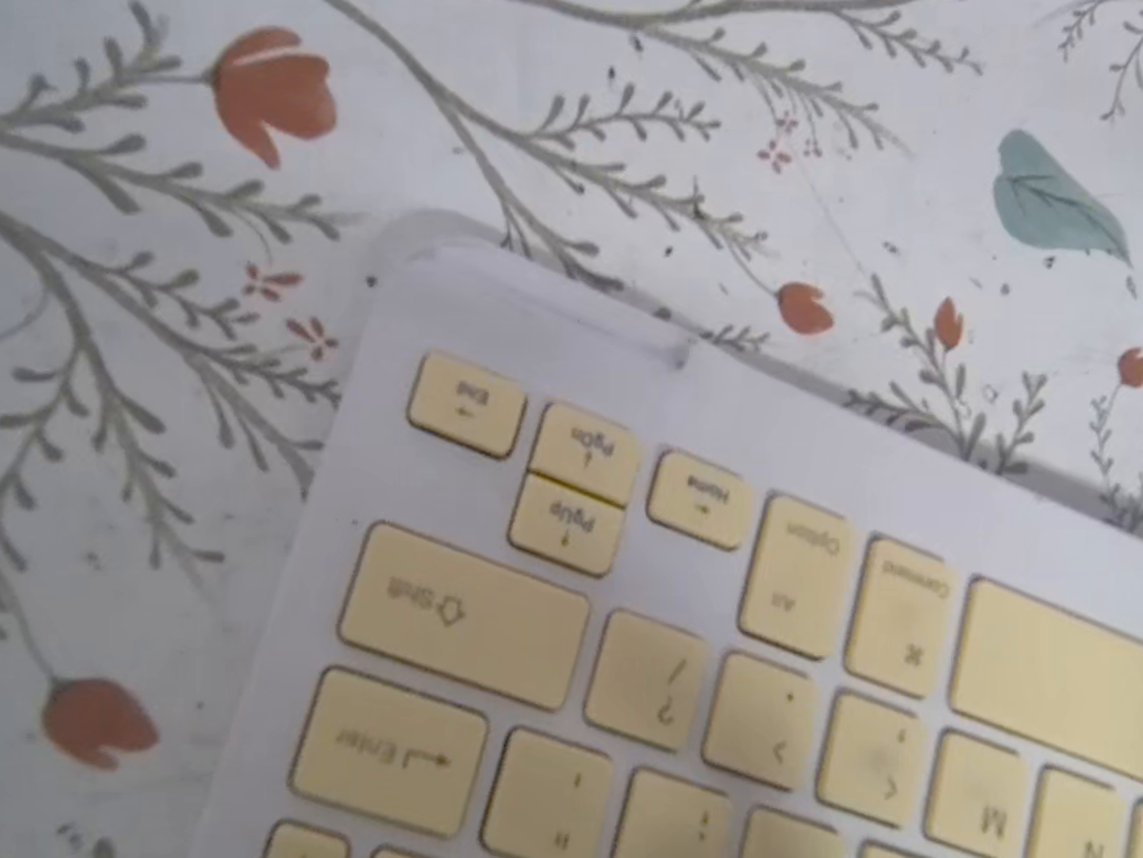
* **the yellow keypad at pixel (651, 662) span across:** 1.3 cm.
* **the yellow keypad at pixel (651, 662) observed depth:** 10.5 cm.
